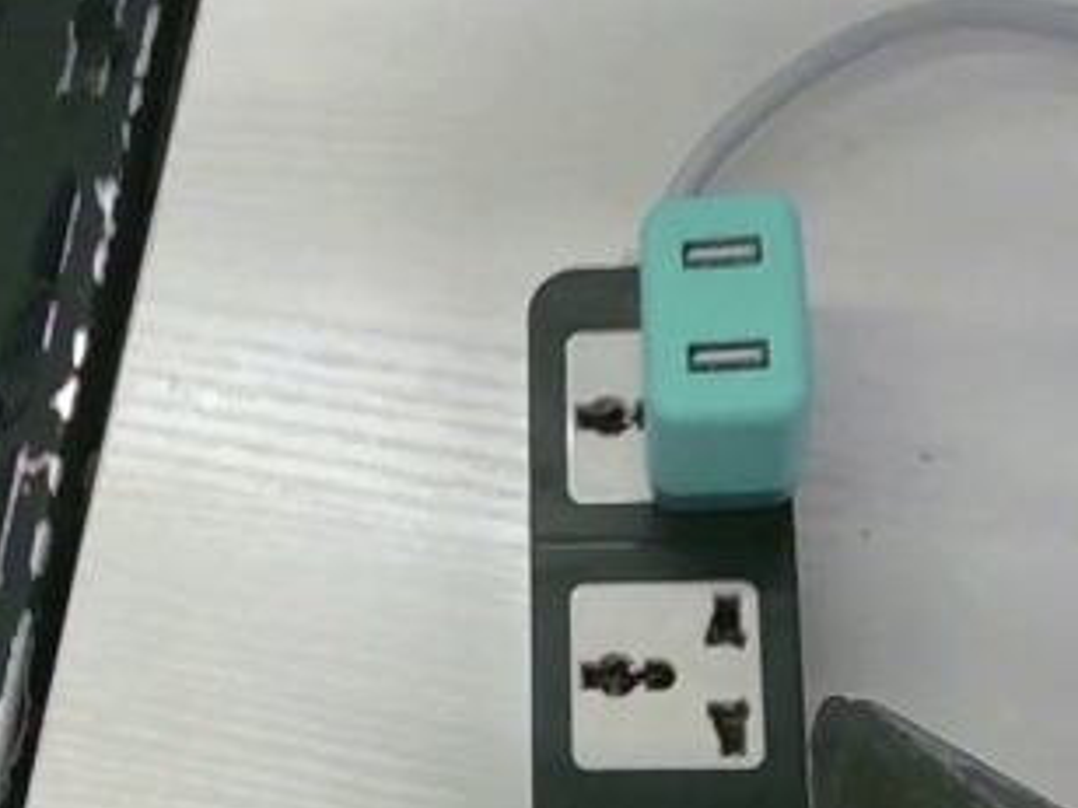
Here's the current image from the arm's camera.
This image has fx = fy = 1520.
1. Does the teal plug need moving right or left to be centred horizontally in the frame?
left
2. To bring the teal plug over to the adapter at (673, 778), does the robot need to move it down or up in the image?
down
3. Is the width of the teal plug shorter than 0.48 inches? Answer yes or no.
no
